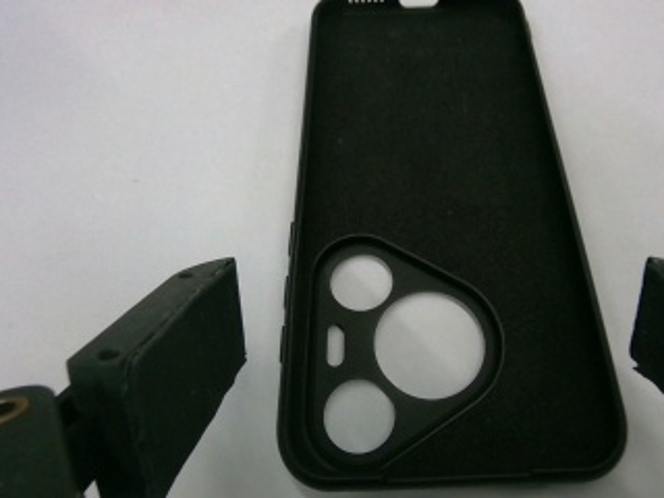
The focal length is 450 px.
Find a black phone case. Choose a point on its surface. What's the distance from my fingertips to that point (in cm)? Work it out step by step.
Where the fingertips would meet: at (432, 275), depth ≈ 11.2 cm
Black phone case: at (432, 191), depth ≈ 13.8 cm
Forward = object depth - fingertip depth = 13.8 - 11.2 = 2.6 cm
Right of the fingertips ≈ 0.2 cm
Down from the fingertips ≈ -2.4 cm
Straight-line distance = √(forward² + right² + down²) = √(2.6² + 0.2² + (-2.4)²) = 3.5 cm
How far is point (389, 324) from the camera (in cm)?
12.1
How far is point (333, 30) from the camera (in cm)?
17.2
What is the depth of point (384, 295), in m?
0.12
